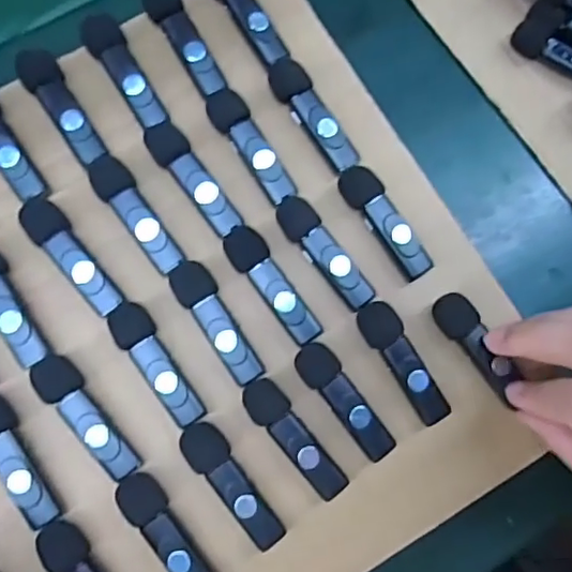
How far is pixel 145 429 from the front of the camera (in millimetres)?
300

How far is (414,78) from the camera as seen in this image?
380 mm

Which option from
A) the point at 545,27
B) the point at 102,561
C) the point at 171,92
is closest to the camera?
the point at 102,561

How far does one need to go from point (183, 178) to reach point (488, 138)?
0.643 ft

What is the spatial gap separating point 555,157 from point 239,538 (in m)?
0.286

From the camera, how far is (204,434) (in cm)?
29.1

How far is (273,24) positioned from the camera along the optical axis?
1.073 feet

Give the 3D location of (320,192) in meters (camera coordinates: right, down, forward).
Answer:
(0.018, -0.048, 0.316)

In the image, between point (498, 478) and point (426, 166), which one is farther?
point (426, 166)

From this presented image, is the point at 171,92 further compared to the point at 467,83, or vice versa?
the point at 467,83

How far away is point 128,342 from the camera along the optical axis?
291 mm

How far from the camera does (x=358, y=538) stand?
30.4 cm

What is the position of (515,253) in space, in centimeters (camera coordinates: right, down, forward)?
(14.1, -2.0, 37.2)

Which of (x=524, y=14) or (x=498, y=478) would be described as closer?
(x=498, y=478)

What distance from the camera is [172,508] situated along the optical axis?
0.296 meters

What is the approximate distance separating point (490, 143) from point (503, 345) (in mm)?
155

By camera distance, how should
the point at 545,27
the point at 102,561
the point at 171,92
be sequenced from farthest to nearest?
1. the point at 545,27
2. the point at 171,92
3. the point at 102,561

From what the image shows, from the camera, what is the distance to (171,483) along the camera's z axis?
0.298 m

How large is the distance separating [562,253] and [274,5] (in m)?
0.221

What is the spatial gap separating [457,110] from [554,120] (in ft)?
0.202

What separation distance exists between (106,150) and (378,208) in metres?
0.138

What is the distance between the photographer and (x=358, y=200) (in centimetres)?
31.1

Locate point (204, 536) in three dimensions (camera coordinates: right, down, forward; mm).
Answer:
(-39, 119, 296)
